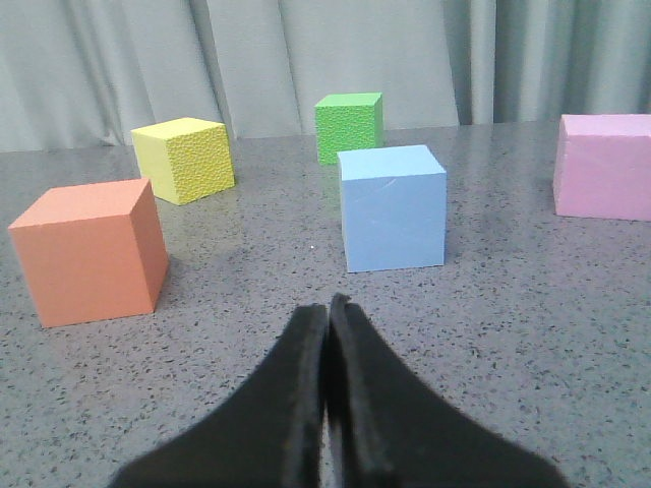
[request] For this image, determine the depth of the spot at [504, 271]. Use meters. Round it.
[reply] It's about 0.30 m away.
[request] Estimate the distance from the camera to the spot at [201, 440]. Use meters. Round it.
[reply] Looks like 0.06 m.
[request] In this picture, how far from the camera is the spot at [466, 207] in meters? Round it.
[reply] It's roughly 0.39 m from the lens.
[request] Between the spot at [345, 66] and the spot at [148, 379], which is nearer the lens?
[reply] That's the spot at [148, 379].
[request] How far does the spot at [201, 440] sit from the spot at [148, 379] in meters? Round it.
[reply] Looks like 0.19 m.
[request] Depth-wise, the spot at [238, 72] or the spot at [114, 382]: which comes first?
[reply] The spot at [114, 382] is closer.
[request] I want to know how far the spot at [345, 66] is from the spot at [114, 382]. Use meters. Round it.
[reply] About 0.47 m, straight-line.
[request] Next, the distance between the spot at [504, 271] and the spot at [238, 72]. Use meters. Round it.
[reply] Close to 0.43 m.
